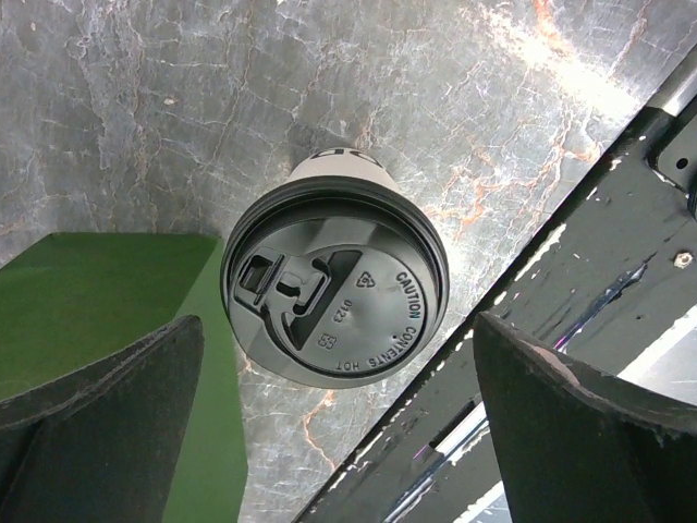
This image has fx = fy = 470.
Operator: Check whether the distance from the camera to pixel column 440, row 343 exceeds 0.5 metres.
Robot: no
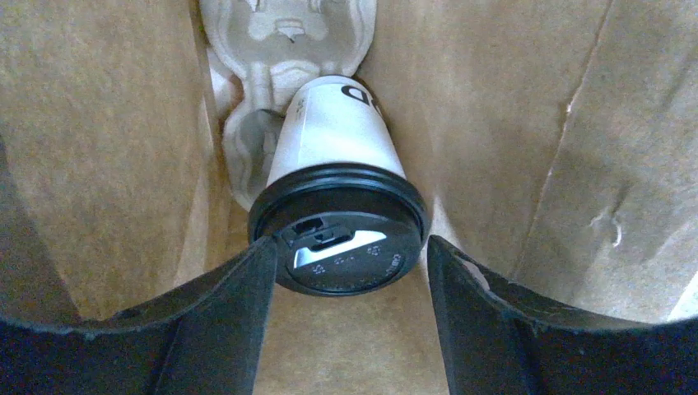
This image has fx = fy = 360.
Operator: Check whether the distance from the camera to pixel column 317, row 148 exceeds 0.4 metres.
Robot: no
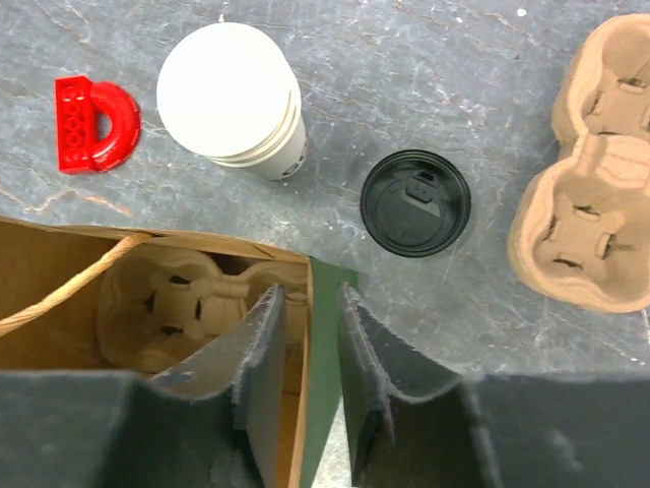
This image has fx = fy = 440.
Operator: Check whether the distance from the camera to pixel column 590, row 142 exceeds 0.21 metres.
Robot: yes
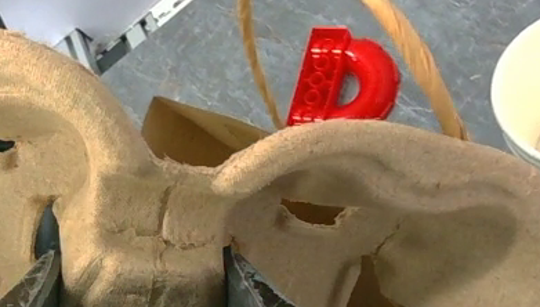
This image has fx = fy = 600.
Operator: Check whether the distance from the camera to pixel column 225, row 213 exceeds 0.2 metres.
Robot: no
